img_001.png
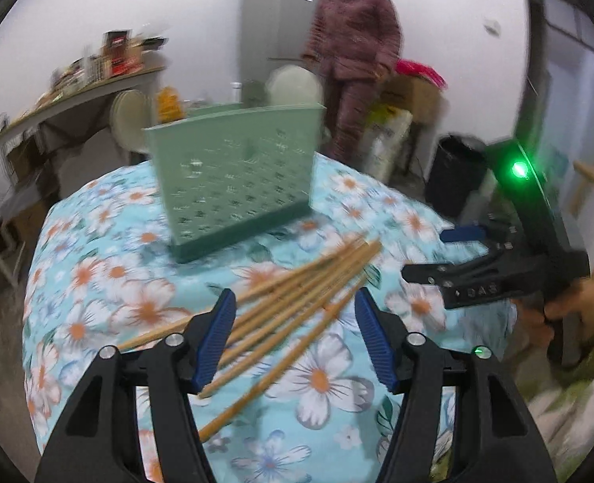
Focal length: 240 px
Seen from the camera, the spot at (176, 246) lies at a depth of 0.227m.
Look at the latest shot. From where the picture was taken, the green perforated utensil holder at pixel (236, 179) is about 0.227m away.
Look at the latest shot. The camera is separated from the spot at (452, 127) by 1.288m.
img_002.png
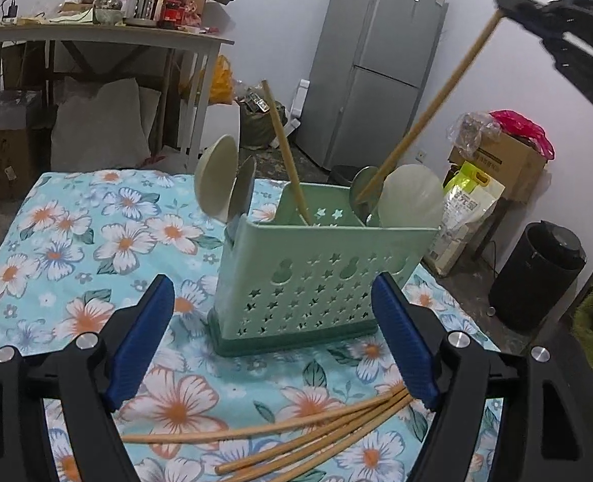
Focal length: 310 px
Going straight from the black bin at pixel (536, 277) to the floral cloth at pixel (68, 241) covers 1.527m.
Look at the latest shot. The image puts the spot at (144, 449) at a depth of 0.162m.
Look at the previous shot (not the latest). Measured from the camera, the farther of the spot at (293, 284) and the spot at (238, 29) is the spot at (238, 29).
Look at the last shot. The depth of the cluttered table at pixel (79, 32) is 0.591m.
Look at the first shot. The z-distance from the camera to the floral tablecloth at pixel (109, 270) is 0.185m.
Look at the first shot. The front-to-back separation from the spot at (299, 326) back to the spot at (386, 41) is 0.679m.
